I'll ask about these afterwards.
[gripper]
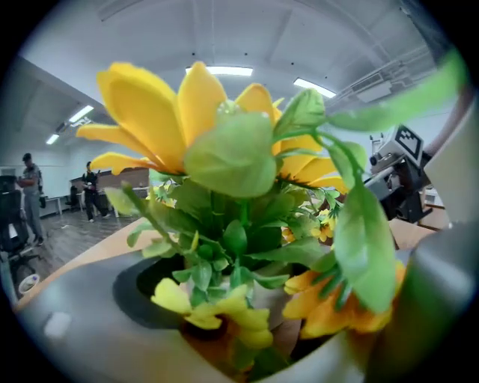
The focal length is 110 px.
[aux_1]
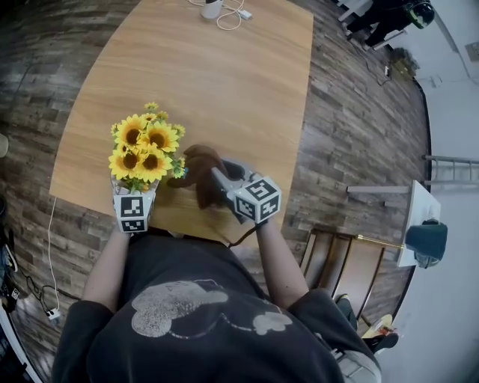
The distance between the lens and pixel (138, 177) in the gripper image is 278 cm.
